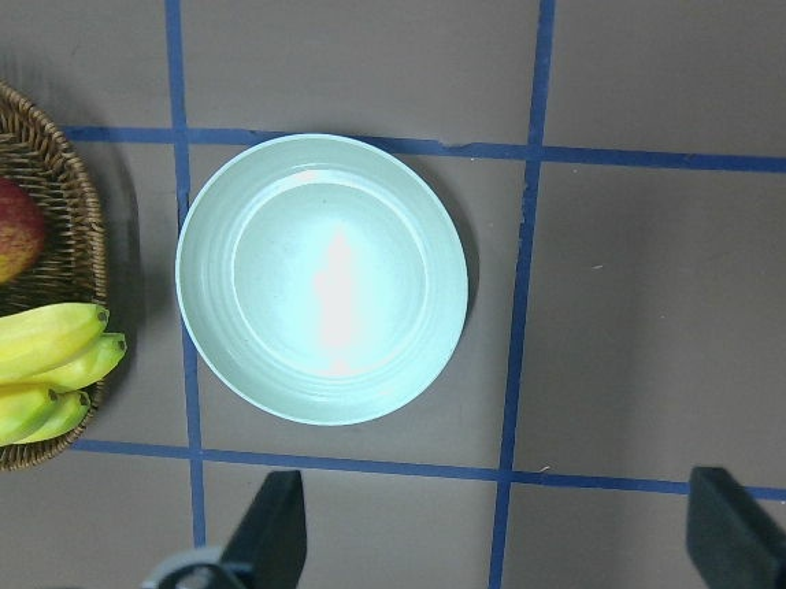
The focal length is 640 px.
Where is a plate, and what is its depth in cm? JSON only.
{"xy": [323, 284], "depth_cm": 44.5}
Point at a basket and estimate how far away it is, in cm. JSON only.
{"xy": [37, 158], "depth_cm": 43.1}
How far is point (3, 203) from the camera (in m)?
0.393
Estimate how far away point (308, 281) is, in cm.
44.6
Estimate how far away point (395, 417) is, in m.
0.476
